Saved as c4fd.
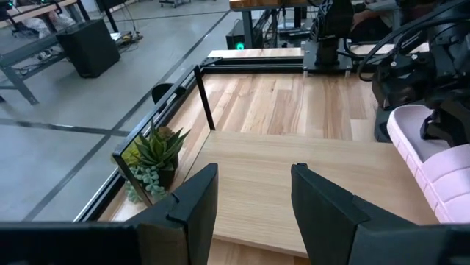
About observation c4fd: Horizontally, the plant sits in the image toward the left.
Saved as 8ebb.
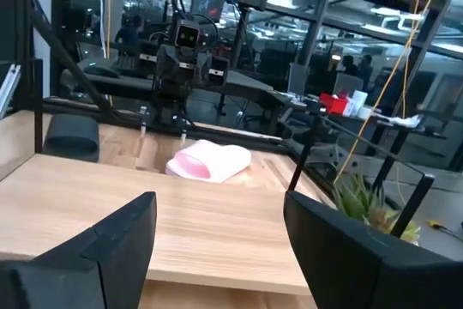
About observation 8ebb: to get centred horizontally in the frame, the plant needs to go left.
